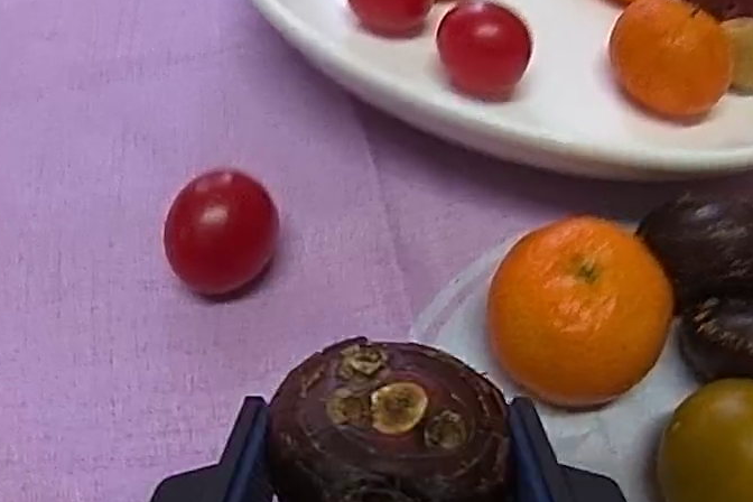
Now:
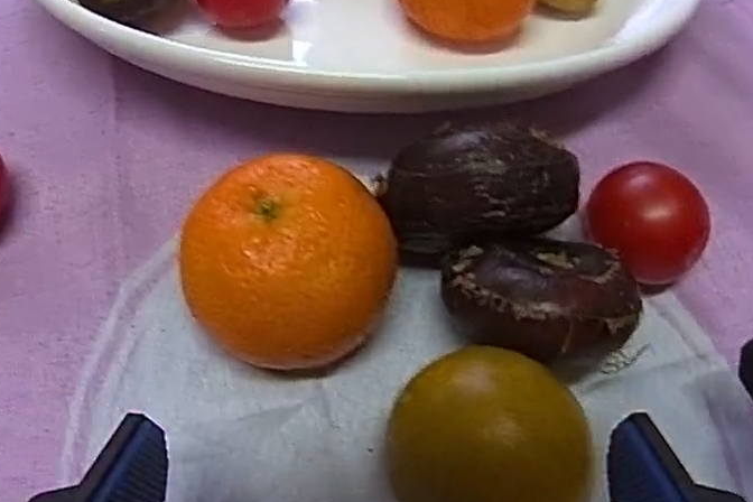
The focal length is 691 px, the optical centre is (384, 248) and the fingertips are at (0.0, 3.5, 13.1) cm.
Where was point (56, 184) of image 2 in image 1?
[321, 228]
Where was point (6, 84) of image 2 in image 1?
[235, 121]
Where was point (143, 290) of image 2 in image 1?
[431, 334]
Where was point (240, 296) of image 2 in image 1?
[569, 347]
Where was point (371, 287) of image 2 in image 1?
[661, 335]
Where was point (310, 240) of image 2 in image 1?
[626, 298]
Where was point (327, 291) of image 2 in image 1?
[637, 341]
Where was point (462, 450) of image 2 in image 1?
[725, 461]
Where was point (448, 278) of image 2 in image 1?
[691, 324]
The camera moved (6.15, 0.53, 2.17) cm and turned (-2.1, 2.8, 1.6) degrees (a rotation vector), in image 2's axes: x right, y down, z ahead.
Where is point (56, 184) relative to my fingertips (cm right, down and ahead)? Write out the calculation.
Same point in image 1: (321, 228)
Lens distortion: too large to triangulate
Depth ≈ 17.4 cm
Right of the camera ≈ -9.0 cm
Down from the camera ≈ -1.8 cm
From the fingertips = (right, down, depth) - fingertips = (-9.0, -1.8, 17.4) - (0.0, 3.5, 13.1) = (-9.0, -5.3, 4.3) cm
If I closed now, would that point be between the fingertips? no
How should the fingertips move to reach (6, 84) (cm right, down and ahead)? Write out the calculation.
Same point in image 1: (235, 121)
Lens distortion: too large to triangulate
Depth ≈ 19.5 cm
Right of the camera ≈ -12.3 cm
Down from the camera ≈ -5.3 cm
From the fingertips = (right, down, depth) - fingertips = (-12.3, -5.3, 19.5) - (0.0, 3.5, 13.1) = (-12.3, -8.8, 6.4) cm
If I closed now, would that point be between the fingertips? no
